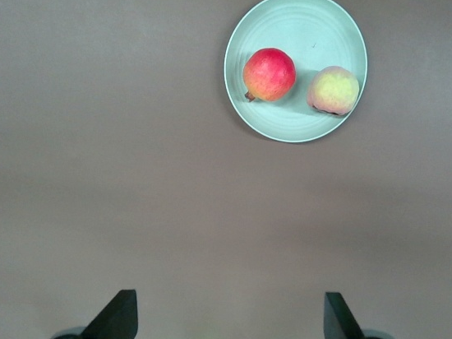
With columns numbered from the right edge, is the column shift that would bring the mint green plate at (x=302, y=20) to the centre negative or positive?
positive
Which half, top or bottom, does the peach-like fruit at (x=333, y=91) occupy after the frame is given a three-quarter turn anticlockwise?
bottom
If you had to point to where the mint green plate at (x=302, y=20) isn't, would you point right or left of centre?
left
